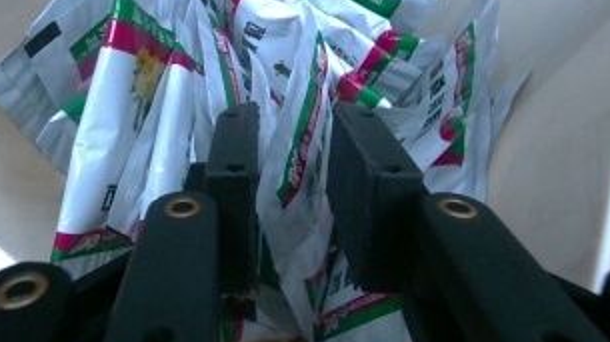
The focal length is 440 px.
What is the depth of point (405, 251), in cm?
7.6
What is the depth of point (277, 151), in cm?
9.7
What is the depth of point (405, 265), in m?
0.08
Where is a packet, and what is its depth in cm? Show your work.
Location: (135, 51)
Endpoints: (84, 112), (139, 126)
Span in the image = √((139 - 84)² + (126 - 112)²) = 57 px
Real span ≈ 1.4 cm
Depth = focal length × real span / span in the image = 440 × 1.4 / 57 = 10.8 cm
